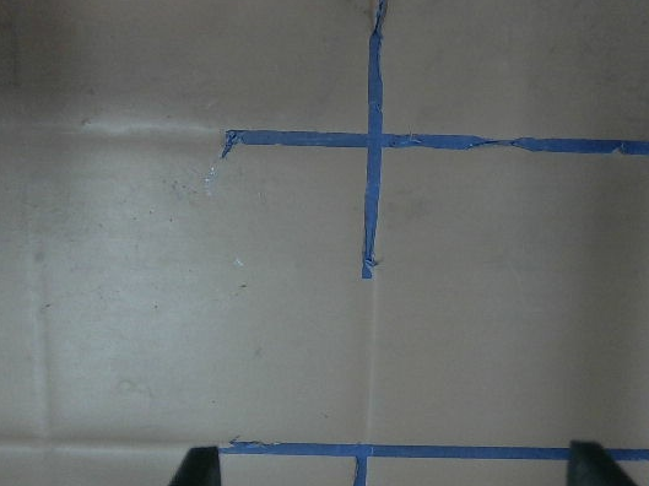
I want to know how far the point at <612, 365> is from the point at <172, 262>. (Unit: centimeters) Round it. 35
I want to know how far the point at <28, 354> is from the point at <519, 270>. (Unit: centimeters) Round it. 38
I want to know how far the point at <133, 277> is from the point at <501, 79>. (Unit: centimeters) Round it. 31
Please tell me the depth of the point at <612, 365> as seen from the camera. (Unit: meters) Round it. 0.43
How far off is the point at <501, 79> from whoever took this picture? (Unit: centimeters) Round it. 40
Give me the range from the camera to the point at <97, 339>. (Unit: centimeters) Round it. 44
